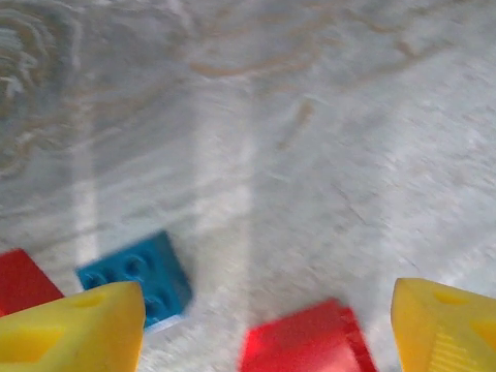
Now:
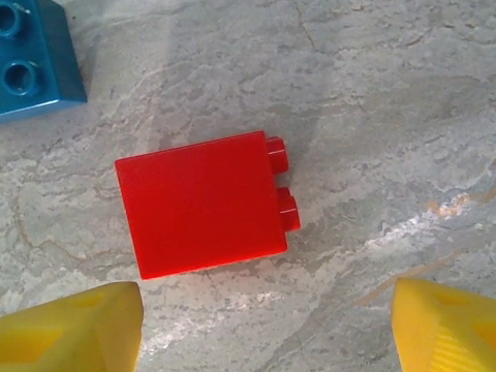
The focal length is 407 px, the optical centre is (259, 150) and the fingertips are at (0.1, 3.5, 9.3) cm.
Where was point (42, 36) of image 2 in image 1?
[161, 268]
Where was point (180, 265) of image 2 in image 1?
out of view
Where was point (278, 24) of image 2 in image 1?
[331, 210]
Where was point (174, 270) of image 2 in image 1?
out of view
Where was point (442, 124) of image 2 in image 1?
[483, 264]
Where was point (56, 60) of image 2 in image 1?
[171, 280]
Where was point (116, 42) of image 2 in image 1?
[208, 248]
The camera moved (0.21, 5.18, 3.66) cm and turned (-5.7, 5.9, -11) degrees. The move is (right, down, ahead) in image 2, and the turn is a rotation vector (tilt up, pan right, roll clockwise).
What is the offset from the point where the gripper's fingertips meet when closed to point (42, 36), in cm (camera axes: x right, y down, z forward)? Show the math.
Same point in image 1: (161, 268)
Lens distortion: small
With the camera's turn undone = (161, 268) rotated by (5.7, -5.9, 11) degrees = (101, 204)
Shift in y = 204 - 36 = 168 px
Pixels from centre = 204 - 150 = 54 px
Depth = (focal length * move down - pixels from centre * move ahead) / shift = (407 * 5.18 - 54 * 3.66) / 168 = (2108.26 - 197.64) / 168 = 1910.62 / 168 = 11.4 cm
Right of the camera = (x - centre x) * depth / focal length = (42 - 259) * 11.4 / 407 = -6.1 cm
Down from the camera = (y - centre y) * depth / focal length = (36 - 150) * 11.4 / 407 = -3.2 cm
Offset = (right, down, depth) - fingertips = (-6.1, -3.2, 11.4) - (0.1, 3.5, 9.3) = (-6.2, -6.7, 2.1) cm
If I closed now, would that point be between the fingertips? no
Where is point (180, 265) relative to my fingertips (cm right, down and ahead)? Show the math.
Same point in image 1: out of view, so can't triangulate
Depth ~ 10.5 cm
Right of the camera = (x - centre x) * depth / focal length = (180 - 259) * 10.5 / 407 = -2.0 cm
Down from the camera = (y - centre y) * depth / focal length = (265 - 150) * 10.5 / 407 = 3.0 cm
Offset = (right, down, depth) - fingertips = (-2.0, 3.0, 10.5) - (0.1, 3.5, 9.3) = (-2.1, -0.5, 1.2) cm
If I closed now, would that point be between the fingertips? maybe
